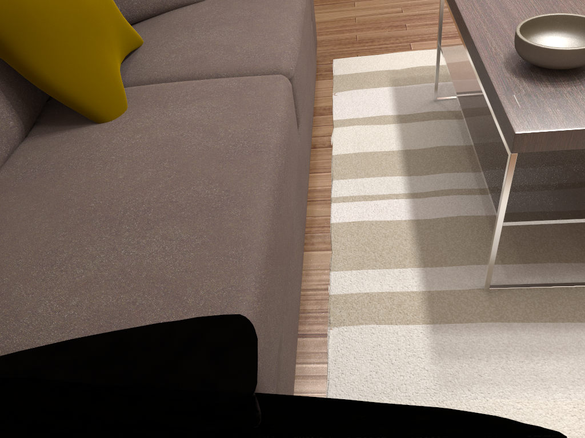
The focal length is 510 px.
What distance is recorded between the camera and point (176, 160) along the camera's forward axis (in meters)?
1.18

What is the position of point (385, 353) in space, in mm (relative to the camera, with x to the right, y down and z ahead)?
(256, 371, 1391)

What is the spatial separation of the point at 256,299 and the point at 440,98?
1708 millimetres

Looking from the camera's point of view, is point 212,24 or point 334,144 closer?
point 212,24

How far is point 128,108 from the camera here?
142 centimetres

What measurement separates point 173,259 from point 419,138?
4.66 feet

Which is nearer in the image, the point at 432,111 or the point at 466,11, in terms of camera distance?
the point at 466,11

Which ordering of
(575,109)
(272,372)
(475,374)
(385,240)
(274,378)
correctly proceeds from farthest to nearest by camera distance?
(385,240), (475,374), (575,109), (274,378), (272,372)

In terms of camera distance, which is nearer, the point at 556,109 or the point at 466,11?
the point at 556,109

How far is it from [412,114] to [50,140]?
150cm

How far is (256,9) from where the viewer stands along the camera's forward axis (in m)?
1.87

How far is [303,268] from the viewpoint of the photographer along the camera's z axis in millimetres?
1664

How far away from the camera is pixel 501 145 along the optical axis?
1.57 m

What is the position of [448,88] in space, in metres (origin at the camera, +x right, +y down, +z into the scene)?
(0.72, -0.61, 2.36)

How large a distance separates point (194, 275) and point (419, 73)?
193 cm

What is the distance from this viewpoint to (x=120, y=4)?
178 centimetres

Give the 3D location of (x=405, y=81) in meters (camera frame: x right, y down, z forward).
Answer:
(0.55, -0.67, 2.46)

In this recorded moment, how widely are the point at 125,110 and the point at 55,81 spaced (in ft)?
0.62

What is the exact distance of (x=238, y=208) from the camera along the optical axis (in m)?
1.06

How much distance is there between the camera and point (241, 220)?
1032 millimetres

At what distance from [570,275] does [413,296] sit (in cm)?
46

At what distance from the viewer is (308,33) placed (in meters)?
2.04

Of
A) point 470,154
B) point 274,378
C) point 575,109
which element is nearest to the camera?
point 274,378
